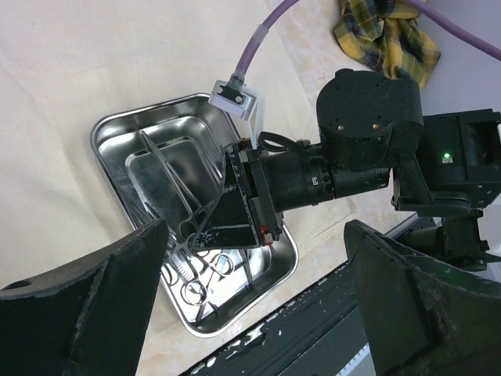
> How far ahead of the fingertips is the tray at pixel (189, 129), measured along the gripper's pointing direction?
The tray at pixel (189, 129) is 0.223 metres ahead.
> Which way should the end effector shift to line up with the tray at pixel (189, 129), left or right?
Left, that's it.
